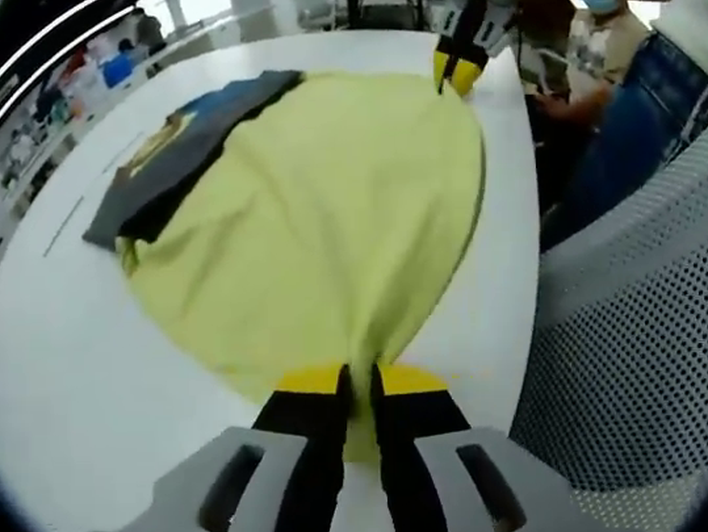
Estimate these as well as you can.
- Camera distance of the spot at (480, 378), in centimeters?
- The spot at (480, 378) sits about 11.7 centimeters away.
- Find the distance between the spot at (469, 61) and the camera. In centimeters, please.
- Close to 20.6 centimeters.
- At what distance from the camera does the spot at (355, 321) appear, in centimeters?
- Close to 13.6 centimeters.
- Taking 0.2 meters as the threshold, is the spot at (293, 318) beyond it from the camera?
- nope
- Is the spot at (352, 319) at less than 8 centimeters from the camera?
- nope
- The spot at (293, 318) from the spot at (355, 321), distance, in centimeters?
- My estimate is 3.3 centimeters.
